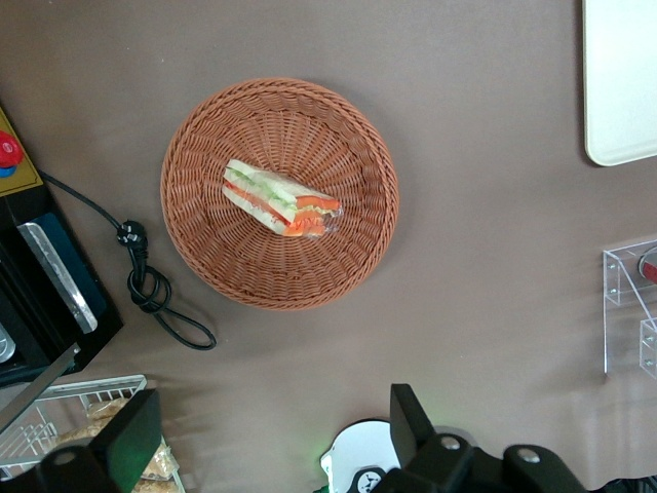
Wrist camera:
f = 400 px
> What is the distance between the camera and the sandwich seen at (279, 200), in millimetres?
About 427 mm
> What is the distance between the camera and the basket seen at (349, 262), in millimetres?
About 538 mm
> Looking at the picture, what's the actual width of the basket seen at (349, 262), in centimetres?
About 29.2 cm
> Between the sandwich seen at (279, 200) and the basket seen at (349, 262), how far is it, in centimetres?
About 15.3 cm
